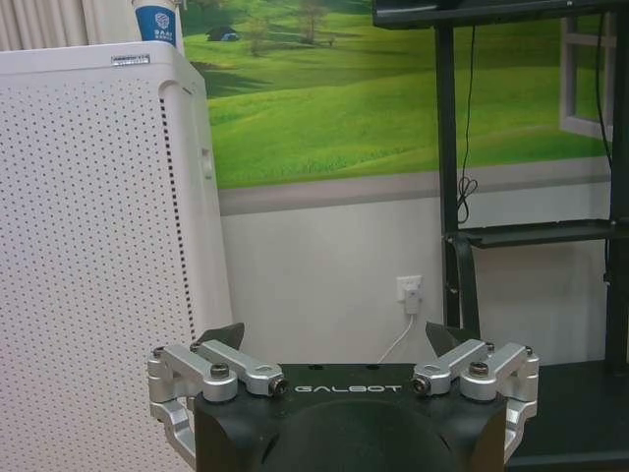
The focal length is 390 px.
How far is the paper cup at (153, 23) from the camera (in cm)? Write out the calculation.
Actual size ≈ 7.1 cm
Opposite edges: (139, 23), (175, 23)
Size in pixels = 175 - 139 = 36 px
Distance from the camera = focal length * actual size / size in pixels = 390 * 7.1 / 36 = 76.9 cm
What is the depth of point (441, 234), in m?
1.177
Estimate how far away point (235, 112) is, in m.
1.193
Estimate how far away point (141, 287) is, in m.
0.775
